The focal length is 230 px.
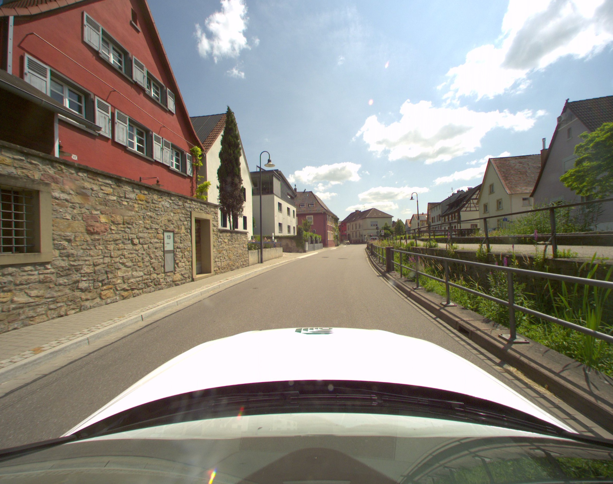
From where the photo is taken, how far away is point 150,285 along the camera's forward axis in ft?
20.6

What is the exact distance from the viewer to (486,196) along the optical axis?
36502 millimetres

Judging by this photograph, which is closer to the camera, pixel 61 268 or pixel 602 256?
pixel 602 256

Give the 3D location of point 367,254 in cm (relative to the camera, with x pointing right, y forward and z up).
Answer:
(579, 2344, -142)

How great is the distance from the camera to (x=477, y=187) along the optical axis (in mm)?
48144

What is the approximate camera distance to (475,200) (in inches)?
1868

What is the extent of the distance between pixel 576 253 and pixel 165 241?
9.80 metres

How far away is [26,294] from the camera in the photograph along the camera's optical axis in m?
3.77

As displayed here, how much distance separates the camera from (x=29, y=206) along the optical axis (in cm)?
405

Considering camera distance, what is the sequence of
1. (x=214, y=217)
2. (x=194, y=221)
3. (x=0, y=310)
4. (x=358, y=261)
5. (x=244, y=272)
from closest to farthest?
(x=0, y=310) < (x=194, y=221) < (x=214, y=217) < (x=244, y=272) < (x=358, y=261)

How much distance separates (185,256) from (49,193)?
3.82 m

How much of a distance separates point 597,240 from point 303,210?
4254cm

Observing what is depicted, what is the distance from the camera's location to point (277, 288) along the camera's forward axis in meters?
7.29

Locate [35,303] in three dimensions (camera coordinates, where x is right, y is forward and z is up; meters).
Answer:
(-4.66, 3.88, -1.05)

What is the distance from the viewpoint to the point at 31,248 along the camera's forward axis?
13.0ft

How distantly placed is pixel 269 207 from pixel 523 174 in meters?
34.8

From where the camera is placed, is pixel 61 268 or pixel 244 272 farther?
pixel 244 272

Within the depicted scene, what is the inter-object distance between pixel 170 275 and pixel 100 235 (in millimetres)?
2308

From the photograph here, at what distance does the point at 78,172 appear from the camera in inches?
180

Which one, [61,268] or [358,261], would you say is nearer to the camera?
[61,268]

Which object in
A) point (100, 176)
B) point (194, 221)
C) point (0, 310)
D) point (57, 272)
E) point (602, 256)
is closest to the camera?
point (0, 310)

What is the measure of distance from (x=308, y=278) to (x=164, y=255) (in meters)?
4.92

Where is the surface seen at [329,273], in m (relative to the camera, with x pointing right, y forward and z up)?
(0.84, 10.37, -1.48)
